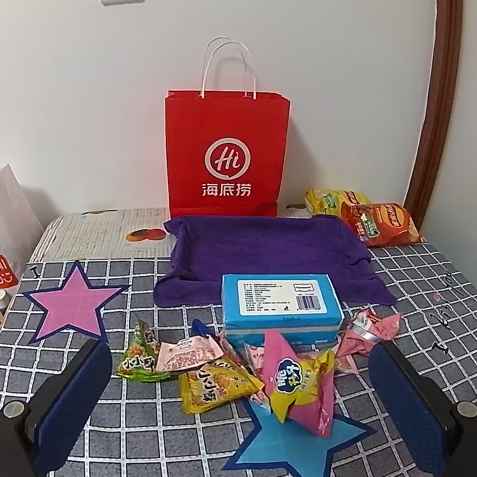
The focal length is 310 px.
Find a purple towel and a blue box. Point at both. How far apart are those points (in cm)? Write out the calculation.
Purple towel: pixel (212, 247), depth: about 59.1 cm
Blue box: pixel (295, 305), depth: about 39.9 cm
Offset in the image plane: about 14.5 cm
Depth offset = 59.1 - 39.9 = 19.2 cm
Distance = sqrt(offset in the image plane^2 + depth offset^2) = sqrt(14.5^2 + 19.2^2) = 24.1 cm
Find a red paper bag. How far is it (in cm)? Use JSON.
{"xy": [224, 139], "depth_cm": 54.2}
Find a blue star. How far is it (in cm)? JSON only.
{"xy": [286, 446], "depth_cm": 29.1}
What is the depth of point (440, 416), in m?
0.06
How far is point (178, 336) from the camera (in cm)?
41.6
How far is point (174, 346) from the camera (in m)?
0.37
